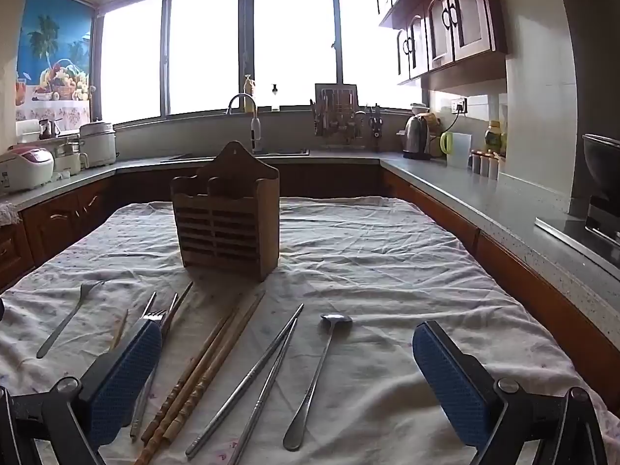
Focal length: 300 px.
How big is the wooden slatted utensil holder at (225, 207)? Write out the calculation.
True size ≈ 18.7 cm
Edges: (224, 269), (225, 146)
Size in pixels = √((225 − 224)² + (269 − 146)²) = 123 px
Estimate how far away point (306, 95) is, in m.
1.988
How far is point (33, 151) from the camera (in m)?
1.066
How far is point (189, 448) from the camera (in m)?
0.168
